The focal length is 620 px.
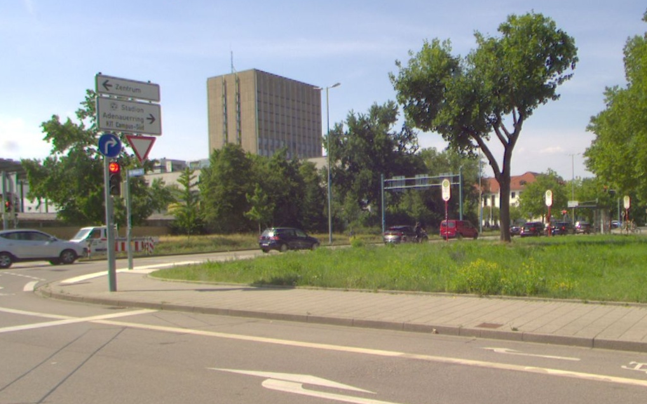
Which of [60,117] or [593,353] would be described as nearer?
[593,353]

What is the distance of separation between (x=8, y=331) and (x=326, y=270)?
7.75 metres

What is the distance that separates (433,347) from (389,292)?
507cm

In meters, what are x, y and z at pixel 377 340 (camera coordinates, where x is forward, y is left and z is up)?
(9.08, -0.81, -1.96)

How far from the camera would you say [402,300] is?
12.1m

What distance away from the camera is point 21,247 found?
29664 mm

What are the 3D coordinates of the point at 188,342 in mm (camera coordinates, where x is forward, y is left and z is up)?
(9216, 1922, -1966)

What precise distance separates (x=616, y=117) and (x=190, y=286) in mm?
43005

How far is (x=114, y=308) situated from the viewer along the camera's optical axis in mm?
13825

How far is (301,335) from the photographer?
968cm

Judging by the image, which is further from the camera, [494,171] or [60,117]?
[60,117]

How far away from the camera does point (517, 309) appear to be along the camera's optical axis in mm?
10595

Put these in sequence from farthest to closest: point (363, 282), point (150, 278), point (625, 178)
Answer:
point (625, 178) → point (150, 278) → point (363, 282)

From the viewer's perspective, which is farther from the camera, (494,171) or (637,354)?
(494,171)

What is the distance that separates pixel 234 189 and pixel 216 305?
201 ft

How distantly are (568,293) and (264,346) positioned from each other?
5964 mm

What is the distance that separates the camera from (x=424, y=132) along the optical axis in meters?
29.9

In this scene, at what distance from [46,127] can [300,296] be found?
5163cm

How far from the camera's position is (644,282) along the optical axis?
12430 millimetres

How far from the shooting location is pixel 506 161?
29209 mm

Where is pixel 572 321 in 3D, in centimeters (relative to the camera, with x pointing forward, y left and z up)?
(915, -384, -177)

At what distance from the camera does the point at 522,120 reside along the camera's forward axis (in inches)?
1137

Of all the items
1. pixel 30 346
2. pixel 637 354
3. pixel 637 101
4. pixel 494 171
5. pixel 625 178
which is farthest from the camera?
pixel 625 178
